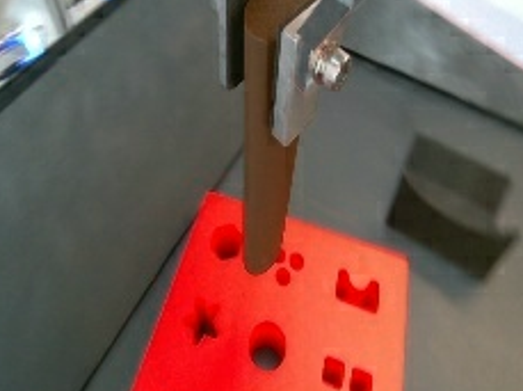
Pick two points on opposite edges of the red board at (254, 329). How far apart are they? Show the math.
Physical size: about 23.7 cm
Edges: (157, 325), (403, 337)
Apparent size = sqrt((403 - 157)^2 + (337 - 325)^2) = 246 px
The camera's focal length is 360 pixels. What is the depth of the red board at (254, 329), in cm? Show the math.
Distance = focal length * physical size / apparent size = 360 * 23.7 / 246 = 34.7 cm
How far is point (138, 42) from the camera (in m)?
0.435
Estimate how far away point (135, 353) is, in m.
0.386
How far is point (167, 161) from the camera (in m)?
0.447
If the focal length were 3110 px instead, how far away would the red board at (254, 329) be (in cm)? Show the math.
Distance = focal length * physical size / apparent size = 3110 * 23.7 / 246 = 299.6 cm
